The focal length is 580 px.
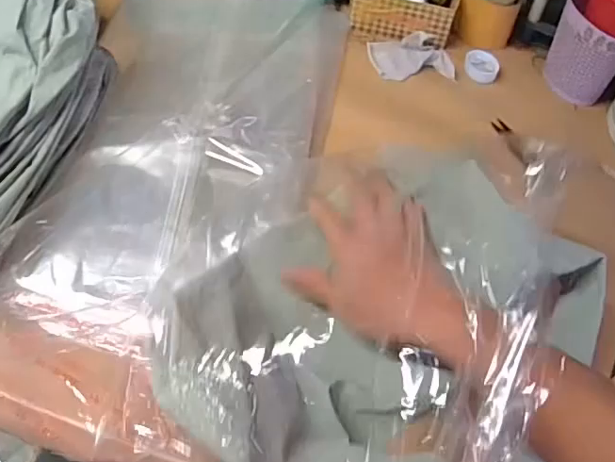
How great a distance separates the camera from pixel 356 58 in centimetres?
63.9

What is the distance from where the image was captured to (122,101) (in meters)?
0.560

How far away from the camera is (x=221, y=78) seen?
581mm

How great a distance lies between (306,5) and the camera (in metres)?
0.653

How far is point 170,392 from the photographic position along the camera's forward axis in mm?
313

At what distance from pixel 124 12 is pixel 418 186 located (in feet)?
1.434

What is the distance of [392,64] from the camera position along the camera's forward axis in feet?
2.074

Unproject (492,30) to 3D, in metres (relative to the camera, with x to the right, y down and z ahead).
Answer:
(0.233, -0.246, 0.659)

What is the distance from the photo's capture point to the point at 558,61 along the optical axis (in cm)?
62.4

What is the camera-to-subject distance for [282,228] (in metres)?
0.477

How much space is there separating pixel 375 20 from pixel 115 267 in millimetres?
414

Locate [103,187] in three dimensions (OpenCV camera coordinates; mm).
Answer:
(-181, -40, 493)

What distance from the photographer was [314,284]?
0.436 metres

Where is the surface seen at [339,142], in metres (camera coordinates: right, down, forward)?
(0.033, -0.087, 0.569)
